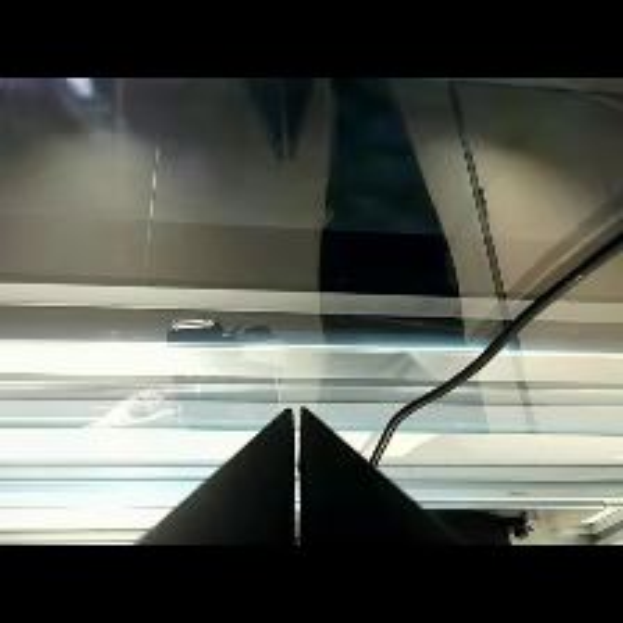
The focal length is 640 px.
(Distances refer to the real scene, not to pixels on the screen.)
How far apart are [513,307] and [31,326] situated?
302 mm

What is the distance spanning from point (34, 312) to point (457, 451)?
0.346 meters

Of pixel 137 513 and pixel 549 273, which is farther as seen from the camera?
pixel 137 513

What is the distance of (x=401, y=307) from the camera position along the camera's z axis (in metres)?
0.405

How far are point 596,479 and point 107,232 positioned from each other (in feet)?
1.596

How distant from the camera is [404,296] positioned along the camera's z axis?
15.68 inches

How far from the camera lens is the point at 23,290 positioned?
14.92 inches

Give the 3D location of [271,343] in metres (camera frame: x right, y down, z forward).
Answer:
(0.000, -0.002, 0.408)

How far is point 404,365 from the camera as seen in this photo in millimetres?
437

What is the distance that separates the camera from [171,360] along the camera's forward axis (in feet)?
1.356

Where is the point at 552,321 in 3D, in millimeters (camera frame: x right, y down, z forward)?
(192, -17, 435)

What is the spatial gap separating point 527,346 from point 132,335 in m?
0.266

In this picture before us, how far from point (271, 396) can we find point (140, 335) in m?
0.104

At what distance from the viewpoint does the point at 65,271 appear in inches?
14.71

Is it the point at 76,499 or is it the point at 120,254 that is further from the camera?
the point at 76,499

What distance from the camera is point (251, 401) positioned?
1.463ft

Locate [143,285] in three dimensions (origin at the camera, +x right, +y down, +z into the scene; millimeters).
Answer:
(-76, -37, 382)

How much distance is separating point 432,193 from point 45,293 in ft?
0.773

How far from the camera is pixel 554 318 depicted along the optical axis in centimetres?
43.3

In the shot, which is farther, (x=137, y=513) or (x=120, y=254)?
(x=137, y=513)

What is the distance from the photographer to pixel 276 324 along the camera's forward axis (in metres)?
0.401
